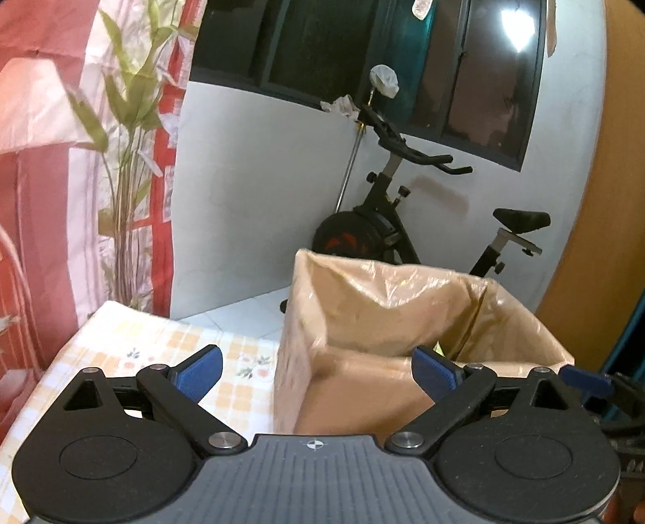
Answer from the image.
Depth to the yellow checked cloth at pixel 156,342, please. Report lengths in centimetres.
44 cm
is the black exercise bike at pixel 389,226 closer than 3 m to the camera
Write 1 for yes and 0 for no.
1
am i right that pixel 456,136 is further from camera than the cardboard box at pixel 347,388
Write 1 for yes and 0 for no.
1
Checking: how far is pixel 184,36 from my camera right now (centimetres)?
51 cm
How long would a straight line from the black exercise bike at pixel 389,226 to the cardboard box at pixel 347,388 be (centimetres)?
121 cm
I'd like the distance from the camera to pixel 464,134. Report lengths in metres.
1.40 m
